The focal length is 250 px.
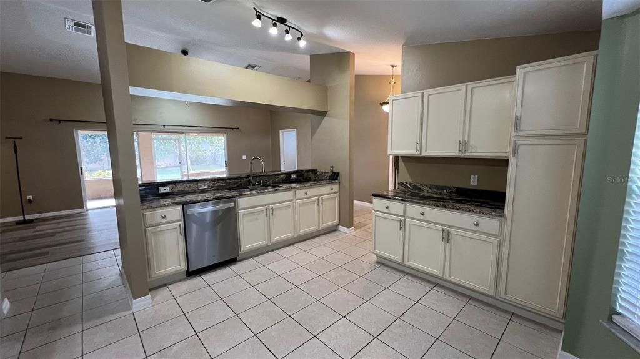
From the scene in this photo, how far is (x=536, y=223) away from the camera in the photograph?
6.40ft

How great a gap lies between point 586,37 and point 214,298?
4085 mm

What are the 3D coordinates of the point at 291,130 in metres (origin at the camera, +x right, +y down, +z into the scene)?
(-0.91, -1.57, 8.00)

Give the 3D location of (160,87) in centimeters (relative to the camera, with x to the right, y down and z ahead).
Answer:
(-175, -101, 272)

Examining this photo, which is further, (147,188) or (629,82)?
(147,188)

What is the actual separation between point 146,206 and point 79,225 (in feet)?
12.5

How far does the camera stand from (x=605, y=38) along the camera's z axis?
147 cm

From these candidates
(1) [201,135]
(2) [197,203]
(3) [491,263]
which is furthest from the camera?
(1) [201,135]

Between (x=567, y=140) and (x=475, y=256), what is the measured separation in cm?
116

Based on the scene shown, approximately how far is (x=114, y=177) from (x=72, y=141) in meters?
4.48

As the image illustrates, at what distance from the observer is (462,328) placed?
1.98 meters

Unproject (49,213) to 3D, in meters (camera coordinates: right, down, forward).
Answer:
(-5.82, 0.74, 5.34)

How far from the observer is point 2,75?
15.7 ft

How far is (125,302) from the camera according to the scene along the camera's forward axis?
2369 mm

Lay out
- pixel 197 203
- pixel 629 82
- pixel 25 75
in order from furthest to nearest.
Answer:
pixel 25 75
pixel 197 203
pixel 629 82

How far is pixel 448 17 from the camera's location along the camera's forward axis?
236 cm

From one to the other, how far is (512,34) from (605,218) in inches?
76.3

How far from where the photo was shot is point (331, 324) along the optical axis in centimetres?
203

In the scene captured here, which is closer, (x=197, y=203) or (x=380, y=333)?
(x=380, y=333)

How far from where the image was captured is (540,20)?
2139mm

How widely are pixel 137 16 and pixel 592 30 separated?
457 cm

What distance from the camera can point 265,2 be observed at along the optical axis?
8.16 ft
